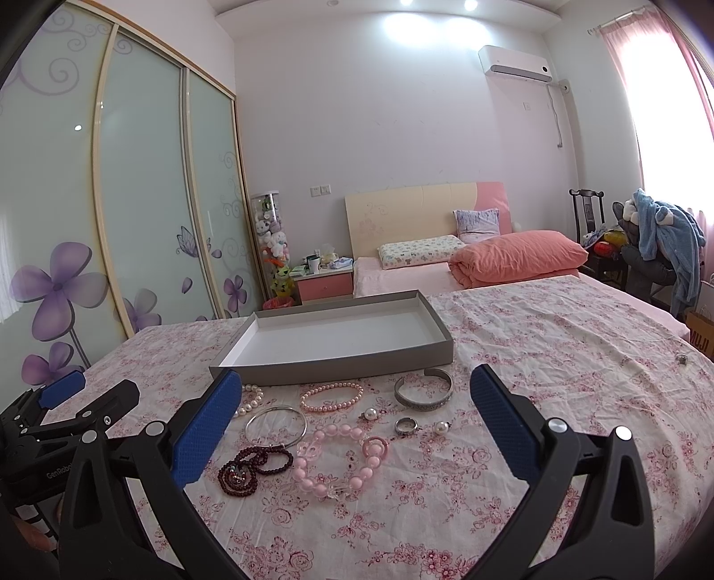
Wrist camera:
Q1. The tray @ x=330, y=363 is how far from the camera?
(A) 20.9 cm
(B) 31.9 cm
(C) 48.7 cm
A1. (B) 31.9 cm

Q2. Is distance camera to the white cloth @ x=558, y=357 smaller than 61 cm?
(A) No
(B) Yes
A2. (B) Yes

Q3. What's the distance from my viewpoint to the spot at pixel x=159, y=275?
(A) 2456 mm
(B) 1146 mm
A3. (B) 1146 mm

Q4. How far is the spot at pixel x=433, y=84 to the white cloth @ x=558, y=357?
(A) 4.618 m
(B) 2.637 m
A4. (B) 2.637 m

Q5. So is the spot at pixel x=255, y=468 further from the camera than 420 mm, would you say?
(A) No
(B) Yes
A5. (A) No

